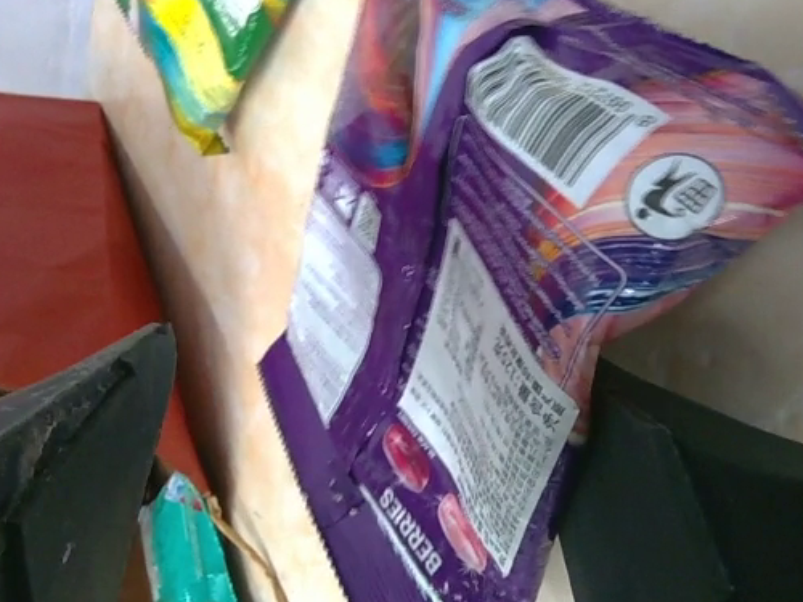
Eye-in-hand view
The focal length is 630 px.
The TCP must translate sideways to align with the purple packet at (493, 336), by 0.028 meters to the right.
